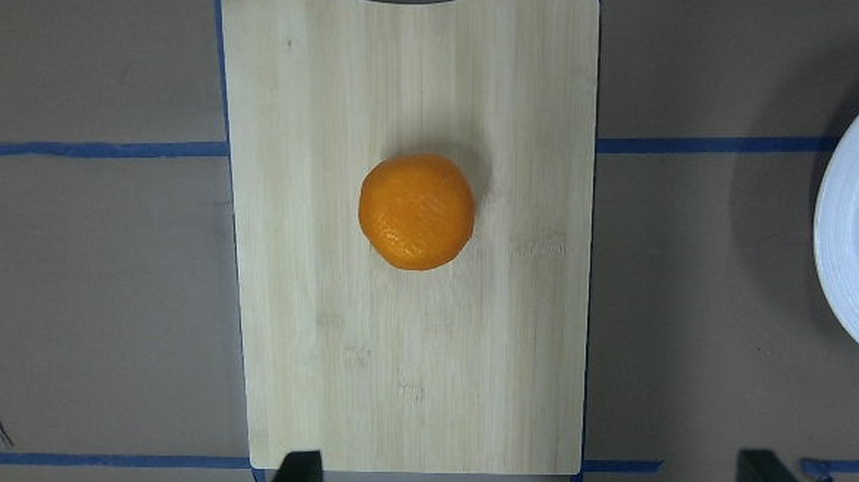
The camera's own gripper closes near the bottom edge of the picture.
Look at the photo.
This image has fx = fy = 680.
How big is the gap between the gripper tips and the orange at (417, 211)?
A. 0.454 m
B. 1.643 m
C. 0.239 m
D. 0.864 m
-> C
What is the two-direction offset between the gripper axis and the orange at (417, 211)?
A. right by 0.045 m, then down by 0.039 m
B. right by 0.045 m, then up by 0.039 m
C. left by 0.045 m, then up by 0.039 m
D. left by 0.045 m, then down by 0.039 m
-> C
